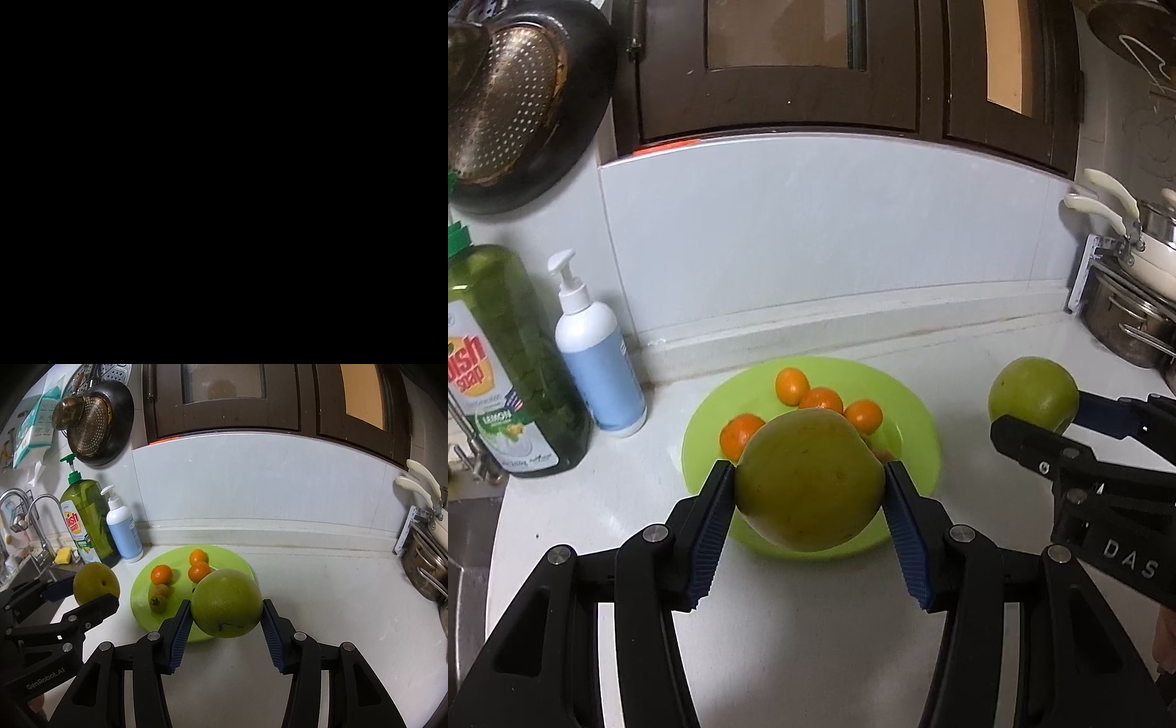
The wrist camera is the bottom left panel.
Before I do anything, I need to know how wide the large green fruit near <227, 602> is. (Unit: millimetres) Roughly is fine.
46
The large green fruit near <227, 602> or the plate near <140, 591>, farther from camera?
plate
